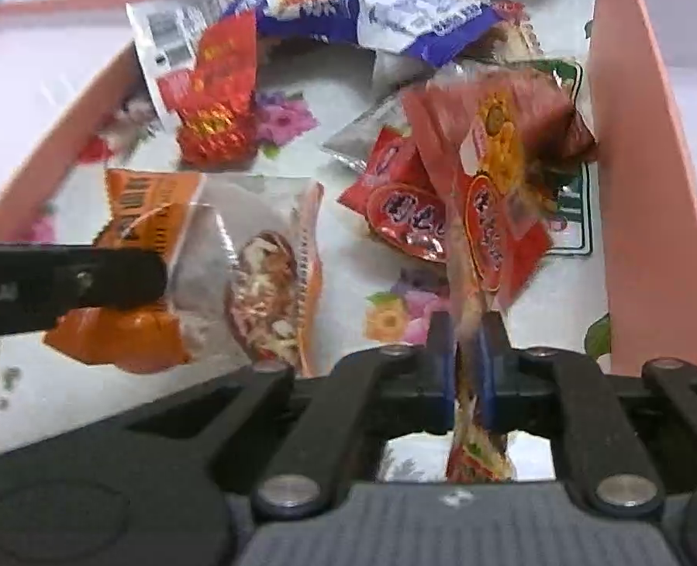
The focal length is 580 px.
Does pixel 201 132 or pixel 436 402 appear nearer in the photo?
pixel 436 402

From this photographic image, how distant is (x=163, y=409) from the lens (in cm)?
8.2

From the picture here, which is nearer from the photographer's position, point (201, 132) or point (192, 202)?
point (192, 202)

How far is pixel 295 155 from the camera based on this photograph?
0.334 metres

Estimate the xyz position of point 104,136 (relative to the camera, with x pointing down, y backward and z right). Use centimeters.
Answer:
(-9.6, -37.5, -17.8)

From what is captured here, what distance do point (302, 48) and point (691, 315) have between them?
1.127 ft

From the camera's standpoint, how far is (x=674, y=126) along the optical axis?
0.140 metres

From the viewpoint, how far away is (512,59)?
34.6 centimetres

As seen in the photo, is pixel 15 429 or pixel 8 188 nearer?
pixel 15 429

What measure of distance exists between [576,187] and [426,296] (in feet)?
0.337

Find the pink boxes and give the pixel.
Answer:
(637,189)

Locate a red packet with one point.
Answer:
(498, 205)

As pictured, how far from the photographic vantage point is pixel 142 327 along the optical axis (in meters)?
0.187

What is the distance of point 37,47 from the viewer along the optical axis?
1.540 ft

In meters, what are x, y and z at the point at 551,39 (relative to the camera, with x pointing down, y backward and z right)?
(-0.169, -0.358, 0.139)

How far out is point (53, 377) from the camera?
0.888 feet

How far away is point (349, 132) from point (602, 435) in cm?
26.2

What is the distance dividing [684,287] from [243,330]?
0.137 meters

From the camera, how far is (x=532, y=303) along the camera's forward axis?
251 millimetres
